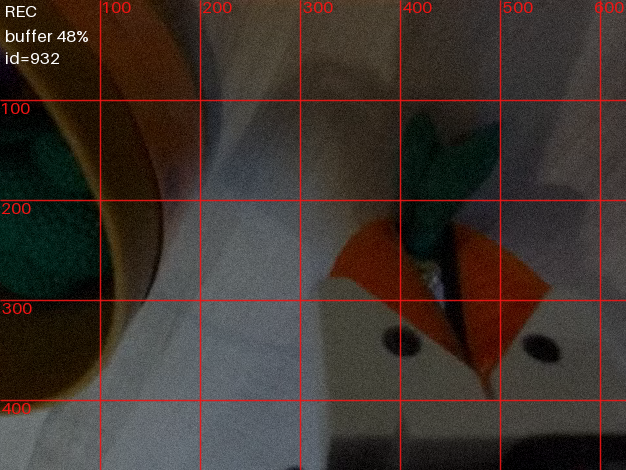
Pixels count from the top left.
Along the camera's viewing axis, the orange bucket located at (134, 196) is 11.6 cm out.
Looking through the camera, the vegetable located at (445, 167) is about 18.6 cm away.
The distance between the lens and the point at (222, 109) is 19.3 cm.
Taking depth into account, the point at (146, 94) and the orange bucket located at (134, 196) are 3.1 cm apart.
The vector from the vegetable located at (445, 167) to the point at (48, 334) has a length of 15.8 cm.
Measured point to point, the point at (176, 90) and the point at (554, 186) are 14.5 cm apart.
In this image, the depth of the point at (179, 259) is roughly 22.8 cm.
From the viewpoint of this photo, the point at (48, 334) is 16.4 cm away.
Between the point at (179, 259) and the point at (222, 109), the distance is 7.7 cm.
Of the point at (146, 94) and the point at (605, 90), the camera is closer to the point at (146, 94).
